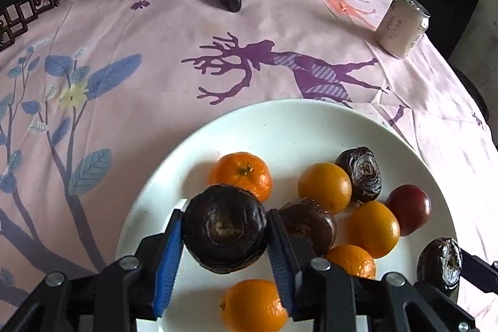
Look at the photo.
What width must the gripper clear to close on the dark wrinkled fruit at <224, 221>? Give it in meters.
0.04 m.
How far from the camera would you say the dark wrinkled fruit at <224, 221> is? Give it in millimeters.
107 mm.
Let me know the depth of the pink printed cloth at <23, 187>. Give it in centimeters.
16 cm.
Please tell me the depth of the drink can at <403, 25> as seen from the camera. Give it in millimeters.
261 mm.
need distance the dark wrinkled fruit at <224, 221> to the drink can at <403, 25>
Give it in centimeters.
36 cm.
